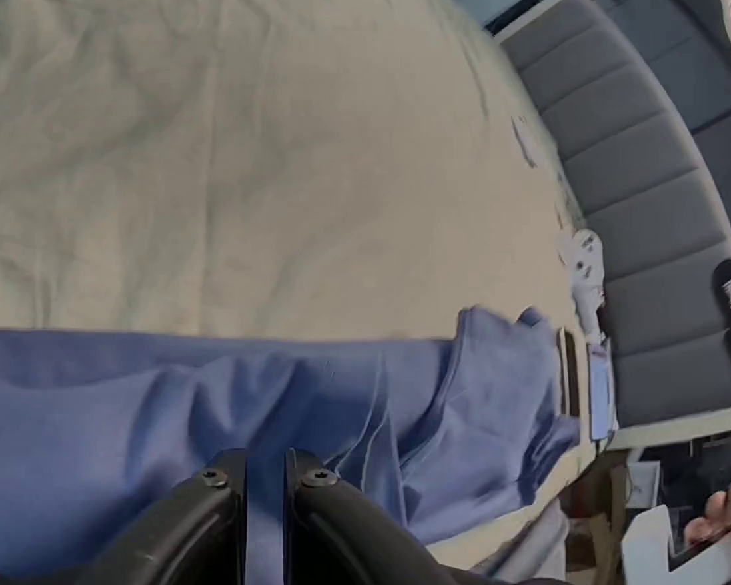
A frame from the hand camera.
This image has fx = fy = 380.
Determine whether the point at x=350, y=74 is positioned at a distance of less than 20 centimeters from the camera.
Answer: no
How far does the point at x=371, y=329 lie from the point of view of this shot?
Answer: 23.6 centimeters
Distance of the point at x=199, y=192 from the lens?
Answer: 17.5 centimeters
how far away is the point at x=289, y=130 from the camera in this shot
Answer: 23.3 centimeters
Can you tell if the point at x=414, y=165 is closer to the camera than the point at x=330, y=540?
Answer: no
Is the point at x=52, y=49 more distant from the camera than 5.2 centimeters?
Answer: yes
